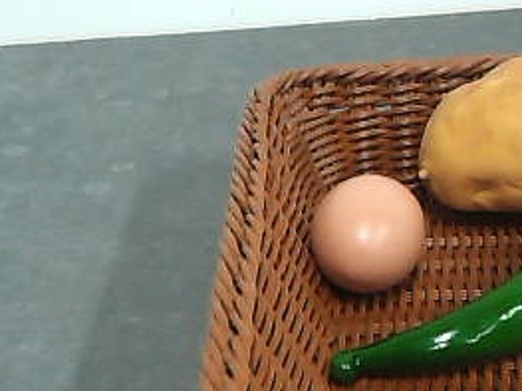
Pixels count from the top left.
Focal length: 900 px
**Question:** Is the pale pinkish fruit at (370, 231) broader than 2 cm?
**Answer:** yes

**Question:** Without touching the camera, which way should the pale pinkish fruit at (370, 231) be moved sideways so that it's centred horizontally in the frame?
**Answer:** left

